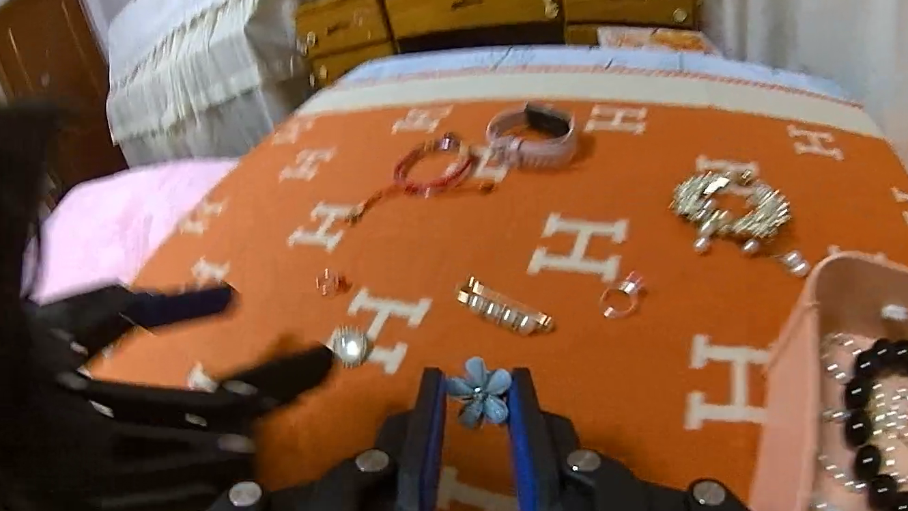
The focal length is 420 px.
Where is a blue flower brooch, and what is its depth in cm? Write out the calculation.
Position in the image: (477, 396)
Opposite edges: (478, 357), (478, 425)
Apparent size = 425 - 357 = 68 px
Actual size ≈ 2.0 cm
Depth = focal length · actual size / apparent size = 420 · 2.0 / 68 = 12.4 cm
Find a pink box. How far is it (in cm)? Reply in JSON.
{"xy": [789, 403], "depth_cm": 10.7}
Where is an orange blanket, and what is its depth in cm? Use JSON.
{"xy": [610, 157], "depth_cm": 26.8}
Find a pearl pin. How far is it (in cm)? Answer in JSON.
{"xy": [504, 314], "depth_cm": 19.5}
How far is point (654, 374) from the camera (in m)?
0.159
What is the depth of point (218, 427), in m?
0.102
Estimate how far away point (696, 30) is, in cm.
79.0
